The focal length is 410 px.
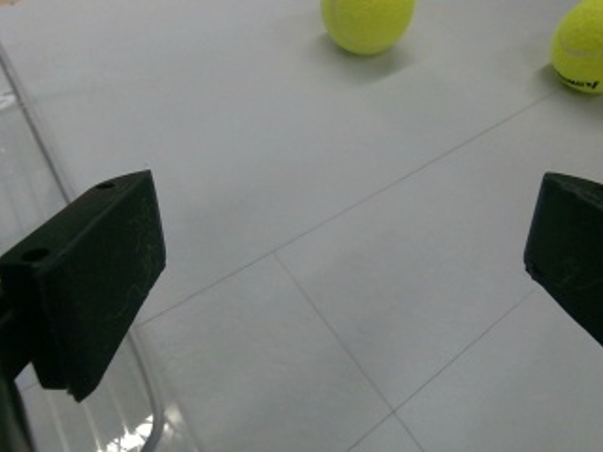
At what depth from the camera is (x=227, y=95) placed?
0.899 feet

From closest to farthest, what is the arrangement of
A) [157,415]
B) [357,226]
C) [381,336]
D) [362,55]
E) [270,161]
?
[157,415]
[381,336]
[357,226]
[270,161]
[362,55]

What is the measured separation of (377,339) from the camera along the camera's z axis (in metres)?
0.18

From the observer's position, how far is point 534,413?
170 millimetres

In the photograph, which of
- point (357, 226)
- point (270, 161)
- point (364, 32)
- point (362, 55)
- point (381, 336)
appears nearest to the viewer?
point (381, 336)

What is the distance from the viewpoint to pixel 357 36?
27.7 cm

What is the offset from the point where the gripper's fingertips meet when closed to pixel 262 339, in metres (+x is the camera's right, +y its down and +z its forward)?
(-0.026, 0.055, 0.075)

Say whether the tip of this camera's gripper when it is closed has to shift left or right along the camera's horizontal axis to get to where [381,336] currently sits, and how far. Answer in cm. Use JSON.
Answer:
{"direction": "right", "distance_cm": 2.8}

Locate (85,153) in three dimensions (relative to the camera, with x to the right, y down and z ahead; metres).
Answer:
(-0.124, -0.042, 0.240)

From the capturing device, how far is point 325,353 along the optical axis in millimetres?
181

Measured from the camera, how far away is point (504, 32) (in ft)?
1.10

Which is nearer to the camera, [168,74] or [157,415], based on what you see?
[157,415]

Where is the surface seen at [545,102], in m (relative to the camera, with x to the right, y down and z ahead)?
(0.177, -0.089, 0.287)

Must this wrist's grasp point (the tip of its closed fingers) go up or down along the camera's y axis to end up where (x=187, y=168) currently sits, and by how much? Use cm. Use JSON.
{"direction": "up", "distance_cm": 2.8}

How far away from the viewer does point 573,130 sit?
272mm

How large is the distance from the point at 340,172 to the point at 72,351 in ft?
0.62

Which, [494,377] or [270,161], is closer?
[494,377]

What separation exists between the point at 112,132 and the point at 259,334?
0.16m

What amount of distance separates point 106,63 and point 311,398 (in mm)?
260

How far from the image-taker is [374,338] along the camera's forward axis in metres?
0.18

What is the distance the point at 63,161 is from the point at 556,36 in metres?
0.33

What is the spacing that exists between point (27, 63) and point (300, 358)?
274mm

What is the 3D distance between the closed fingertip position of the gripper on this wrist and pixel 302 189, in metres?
0.12

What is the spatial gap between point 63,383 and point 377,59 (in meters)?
0.30

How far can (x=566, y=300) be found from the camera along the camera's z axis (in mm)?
82

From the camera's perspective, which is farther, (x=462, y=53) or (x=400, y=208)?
(x=462, y=53)

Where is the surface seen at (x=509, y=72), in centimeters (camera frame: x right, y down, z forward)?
(16.0, -11.8, 30.6)
